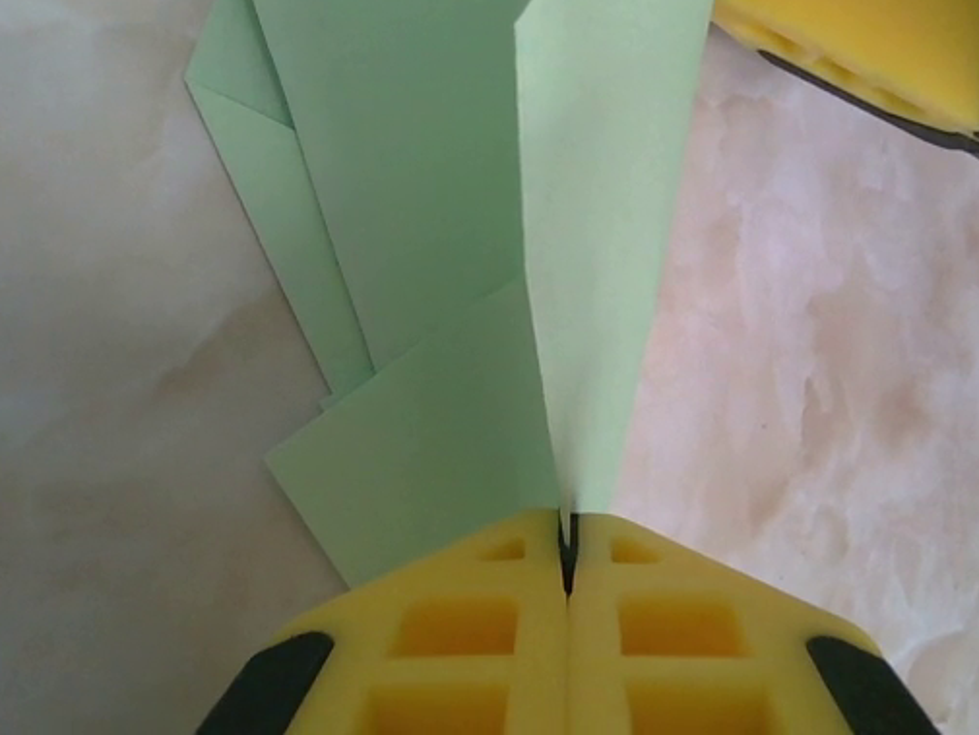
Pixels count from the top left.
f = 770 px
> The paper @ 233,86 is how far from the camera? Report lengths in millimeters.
Around 90 mm
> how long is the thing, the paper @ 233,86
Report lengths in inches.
Around 1.9 in
